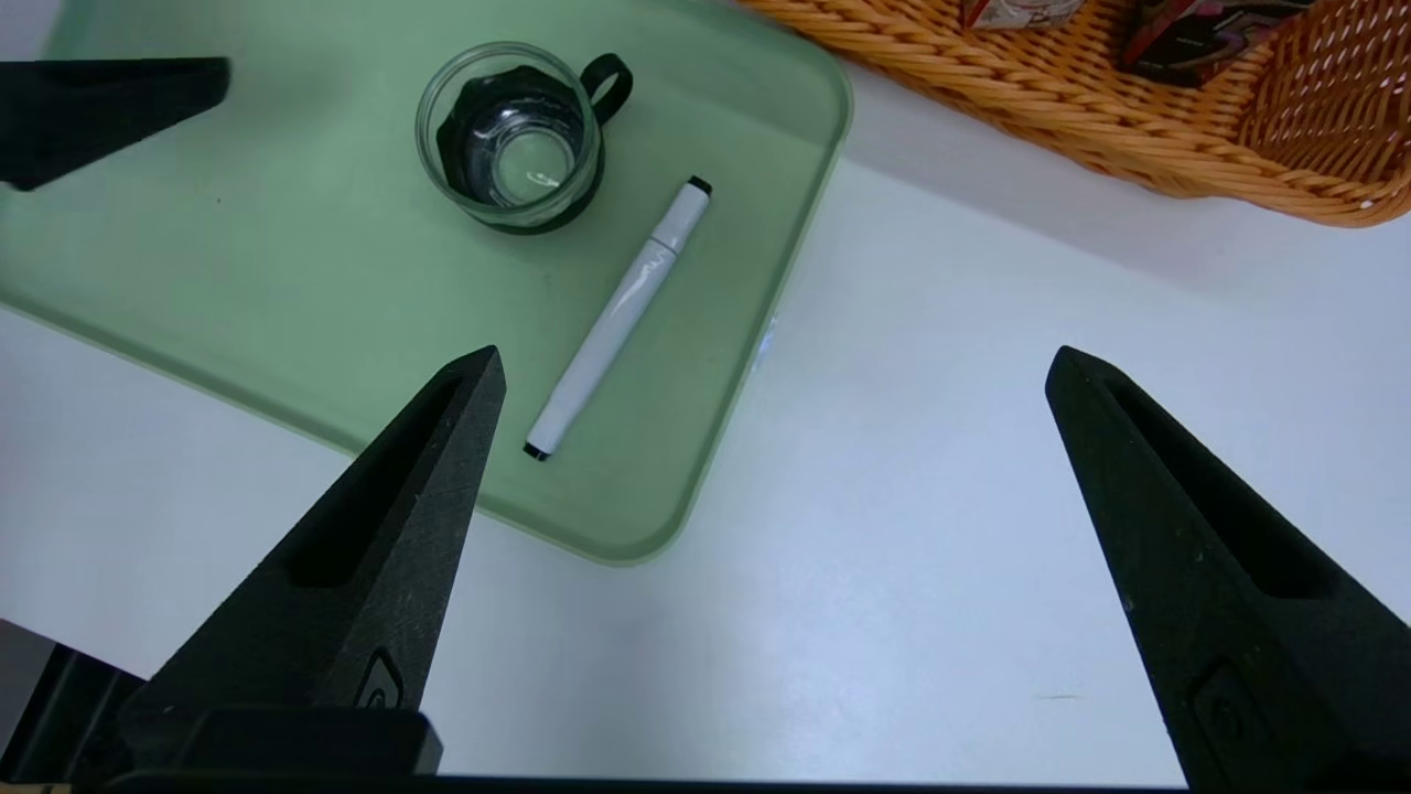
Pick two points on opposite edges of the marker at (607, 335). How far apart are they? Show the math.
Real size ≈ 15.1 cm
Endpoints: (531, 454), (705, 182)
Size in the image = √((705 − 531)² + (454 − 182)²) = 323 px
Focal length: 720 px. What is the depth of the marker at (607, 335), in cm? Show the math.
Distance = focal length × real size / size in the image = 720 × 15.1 / 323 = 33.7 cm
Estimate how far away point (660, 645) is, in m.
0.342
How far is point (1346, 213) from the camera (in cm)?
26.1
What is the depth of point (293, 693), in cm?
6.0
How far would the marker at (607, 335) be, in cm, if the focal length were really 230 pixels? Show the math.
Distance = focal length × real size / size in the image = 230 × 15.1 / 323 = 10.8 cm
